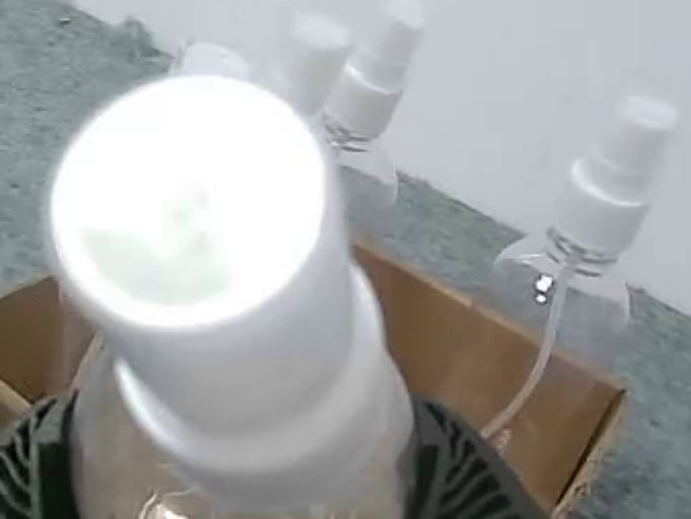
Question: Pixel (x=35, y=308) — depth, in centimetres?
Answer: 28.9 cm or so.

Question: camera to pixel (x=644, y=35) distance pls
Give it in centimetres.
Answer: Estimated at 43.7 cm.

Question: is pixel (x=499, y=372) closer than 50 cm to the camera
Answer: Yes

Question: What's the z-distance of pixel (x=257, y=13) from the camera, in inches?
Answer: Depth: 21.3 in.

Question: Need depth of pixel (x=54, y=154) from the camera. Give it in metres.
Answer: 0.436 m from the camera.

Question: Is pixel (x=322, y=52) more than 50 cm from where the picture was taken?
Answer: No

